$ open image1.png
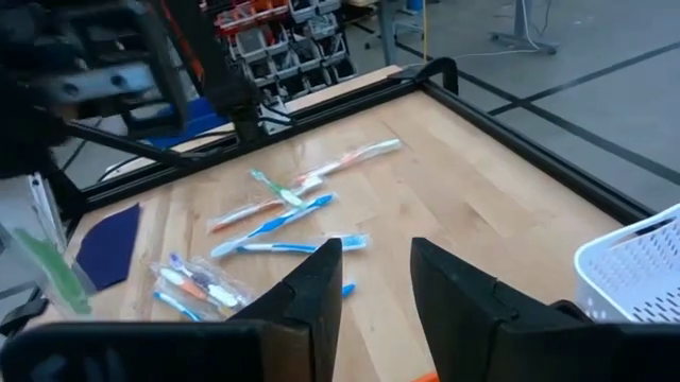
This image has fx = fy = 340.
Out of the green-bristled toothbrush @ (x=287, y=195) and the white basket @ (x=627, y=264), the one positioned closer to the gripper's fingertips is the white basket.
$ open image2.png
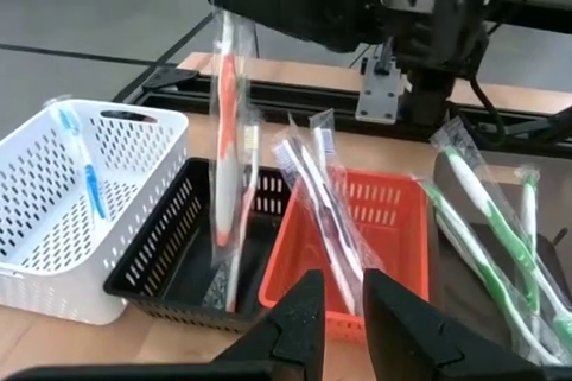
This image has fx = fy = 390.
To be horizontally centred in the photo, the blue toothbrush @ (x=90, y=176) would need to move right.
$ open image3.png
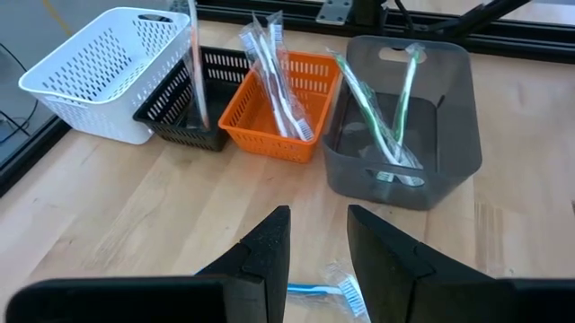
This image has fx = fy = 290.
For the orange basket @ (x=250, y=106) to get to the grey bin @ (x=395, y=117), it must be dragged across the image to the right.
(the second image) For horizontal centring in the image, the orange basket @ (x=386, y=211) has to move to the left.
